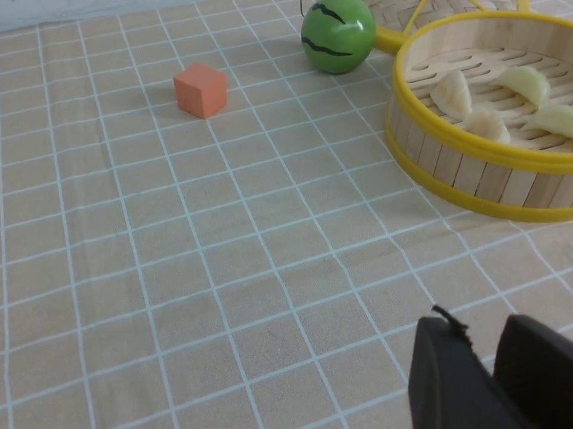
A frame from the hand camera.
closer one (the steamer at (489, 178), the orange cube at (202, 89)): the steamer
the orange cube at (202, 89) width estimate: 5.0 centimetres
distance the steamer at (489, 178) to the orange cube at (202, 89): 26.2 centimetres
